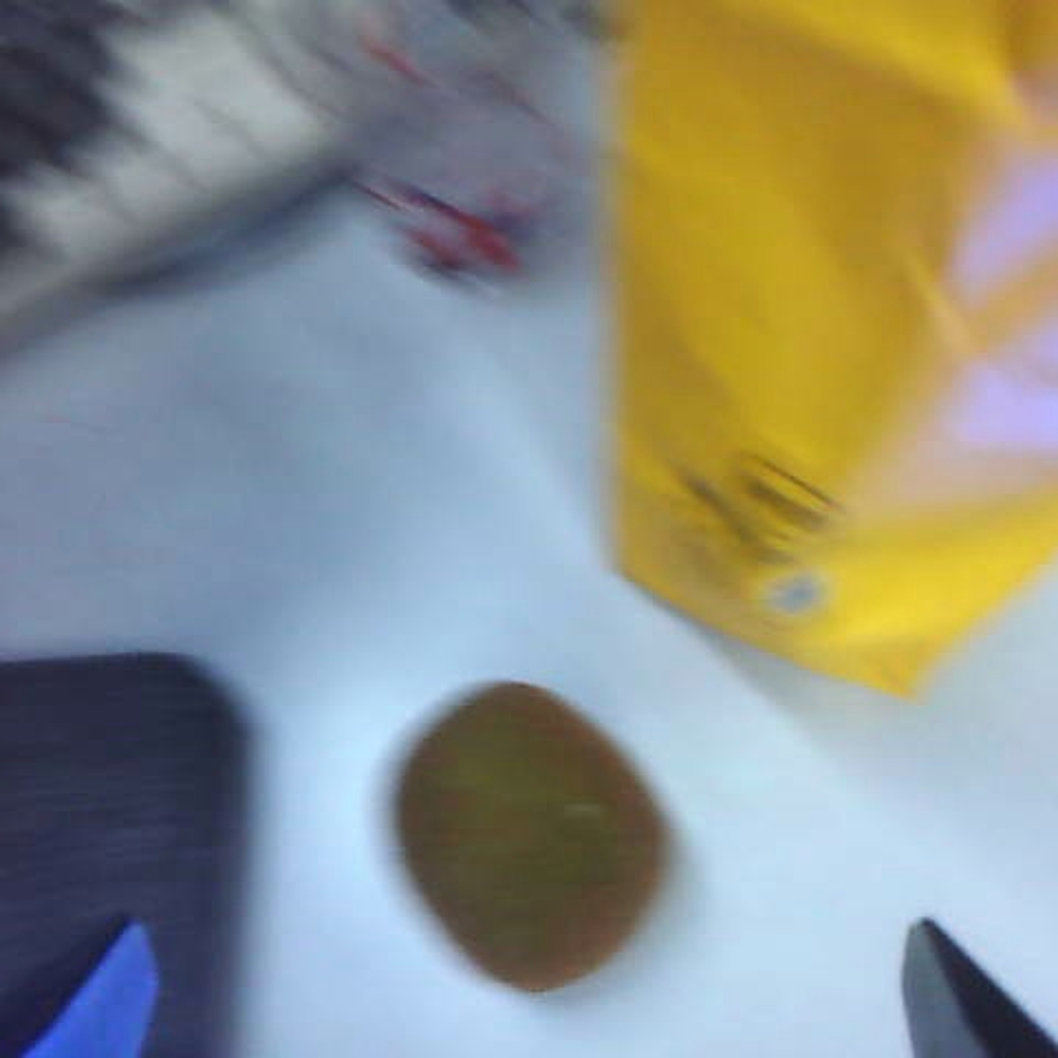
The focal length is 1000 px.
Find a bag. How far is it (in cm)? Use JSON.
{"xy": [821, 331], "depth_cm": 13.8}
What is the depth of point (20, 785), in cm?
25.3
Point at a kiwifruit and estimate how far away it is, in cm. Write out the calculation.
Position in the image: (530, 834)
Edge pixels: (430, 723), (623, 947)
Size in pixels = sqrt((623 - 430)^2 + (947 - 723)^2) = 296 px
Physical size: about 6.7 cm
Depth = focal length * physical size / size in pixels = 1000 * 6.7 / 296 = 22.6 cm
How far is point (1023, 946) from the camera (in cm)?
24.7
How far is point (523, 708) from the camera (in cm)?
23.4
